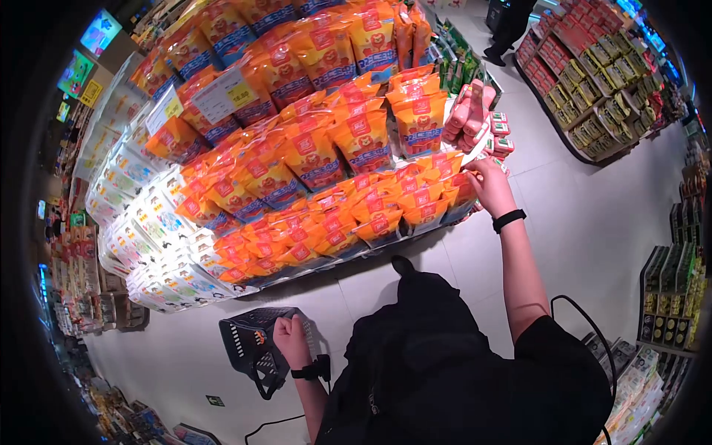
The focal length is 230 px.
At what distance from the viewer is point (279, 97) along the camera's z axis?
1.560 feet

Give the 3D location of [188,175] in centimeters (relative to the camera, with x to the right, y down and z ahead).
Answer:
(-55.5, -14.6, 50.3)

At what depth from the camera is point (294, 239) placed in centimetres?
63.2

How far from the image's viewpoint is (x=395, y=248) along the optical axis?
1.522 metres

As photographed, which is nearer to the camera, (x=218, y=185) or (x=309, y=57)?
(x=309, y=57)

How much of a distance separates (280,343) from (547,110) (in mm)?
3059

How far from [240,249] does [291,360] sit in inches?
14.71

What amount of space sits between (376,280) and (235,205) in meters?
1.225

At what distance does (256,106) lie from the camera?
45.4 centimetres

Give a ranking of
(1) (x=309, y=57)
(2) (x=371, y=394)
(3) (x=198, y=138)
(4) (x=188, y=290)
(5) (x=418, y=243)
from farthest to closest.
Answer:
(5) (x=418, y=243) > (4) (x=188, y=290) > (3) (x=198, y=138) > (1) (x=309, y=57) > (2) (x=371, y=394)

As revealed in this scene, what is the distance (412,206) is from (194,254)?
0.744 m

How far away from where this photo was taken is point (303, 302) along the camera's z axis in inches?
63.21

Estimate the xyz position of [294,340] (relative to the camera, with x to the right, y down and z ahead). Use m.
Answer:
(-0.181, 0.264, 0.449)

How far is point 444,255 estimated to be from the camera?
1.688m

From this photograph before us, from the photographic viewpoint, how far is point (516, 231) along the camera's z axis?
41.4 cm

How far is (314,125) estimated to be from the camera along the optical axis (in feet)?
1.597

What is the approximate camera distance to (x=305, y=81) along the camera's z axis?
1.499ft

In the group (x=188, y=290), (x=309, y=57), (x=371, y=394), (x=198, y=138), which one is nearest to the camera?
(x=371, y=394)

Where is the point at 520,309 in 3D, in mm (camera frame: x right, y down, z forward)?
(300, 174, 373)

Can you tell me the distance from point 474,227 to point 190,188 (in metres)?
1.799

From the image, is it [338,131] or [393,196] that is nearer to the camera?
[338,131]

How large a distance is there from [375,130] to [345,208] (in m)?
0.220

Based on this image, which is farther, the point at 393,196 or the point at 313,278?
the point at 313,278
